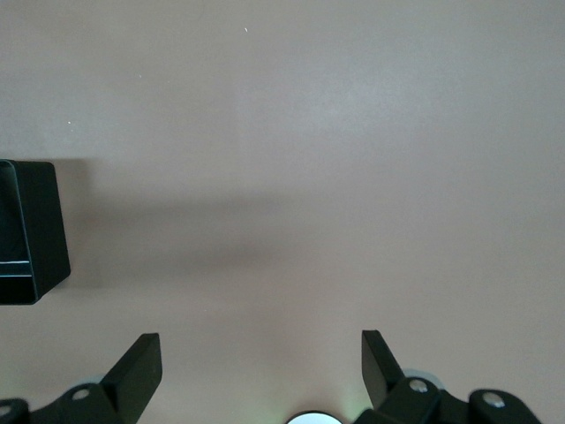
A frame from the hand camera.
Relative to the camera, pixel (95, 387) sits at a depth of 0.105 m.
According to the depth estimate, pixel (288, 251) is 0.641 m from the camera.
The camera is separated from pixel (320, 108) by 0.586 m.
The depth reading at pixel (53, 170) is 0.621 m.
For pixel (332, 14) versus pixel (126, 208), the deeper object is pixel (126, 208).
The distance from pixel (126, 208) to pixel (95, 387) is 0.587 m.
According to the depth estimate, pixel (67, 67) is 0.590 m from the camera.
